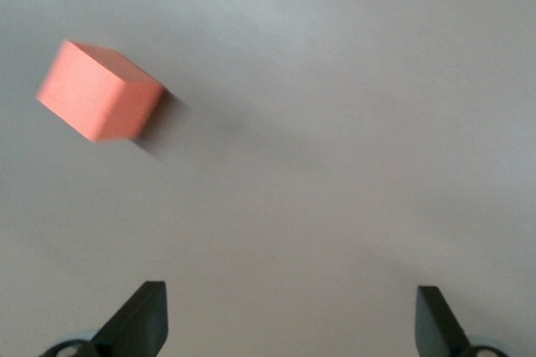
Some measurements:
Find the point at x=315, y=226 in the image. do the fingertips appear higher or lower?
Lower.

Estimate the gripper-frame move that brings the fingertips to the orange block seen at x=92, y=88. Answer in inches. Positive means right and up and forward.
[-6.9, 3.7, 7.4]

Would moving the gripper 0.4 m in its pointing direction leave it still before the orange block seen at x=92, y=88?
No.

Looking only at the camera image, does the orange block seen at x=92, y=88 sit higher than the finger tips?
Yes.

